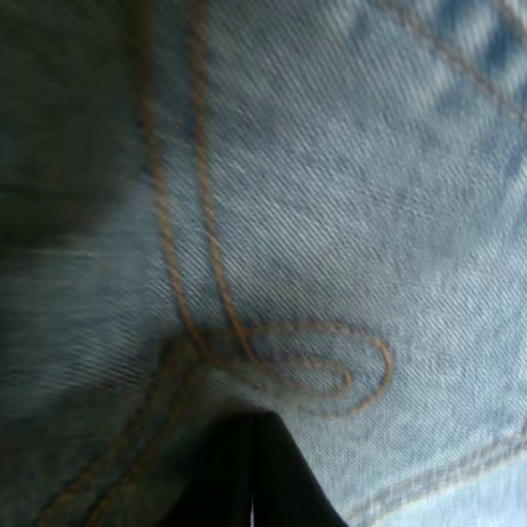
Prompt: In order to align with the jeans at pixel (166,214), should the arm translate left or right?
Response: left

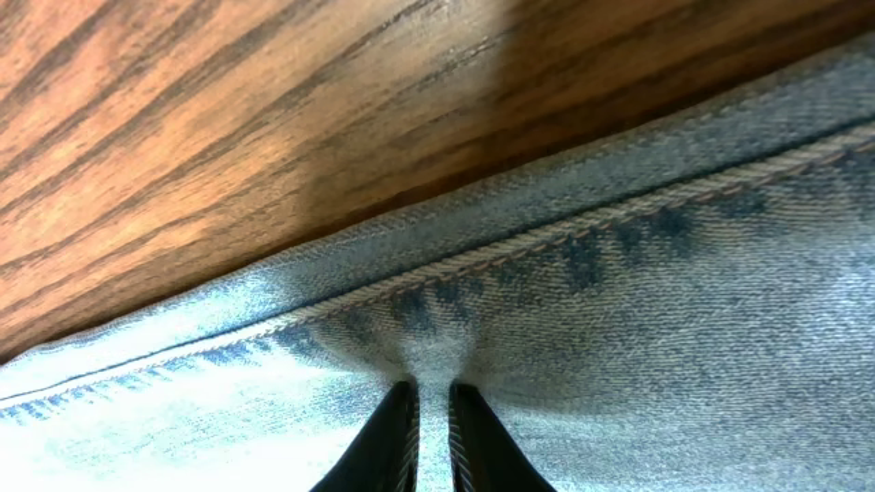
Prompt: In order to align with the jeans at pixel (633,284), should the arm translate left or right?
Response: right

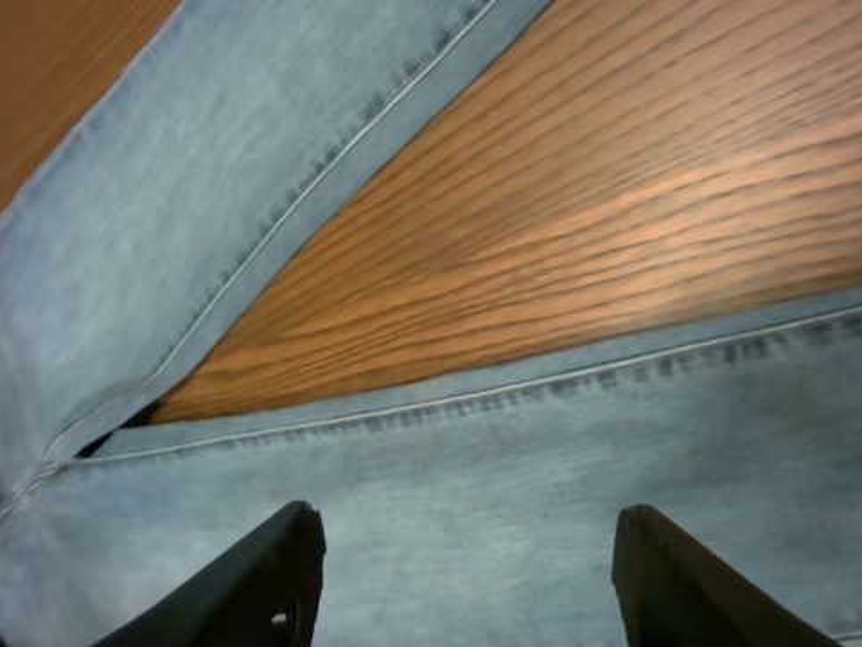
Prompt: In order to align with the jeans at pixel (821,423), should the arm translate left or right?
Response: right

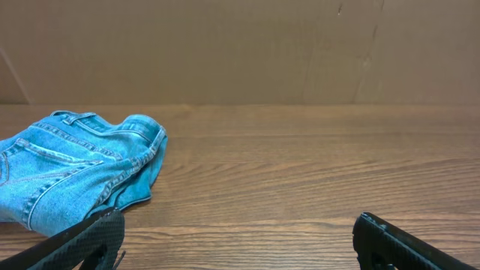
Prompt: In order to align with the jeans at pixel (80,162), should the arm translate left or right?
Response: left

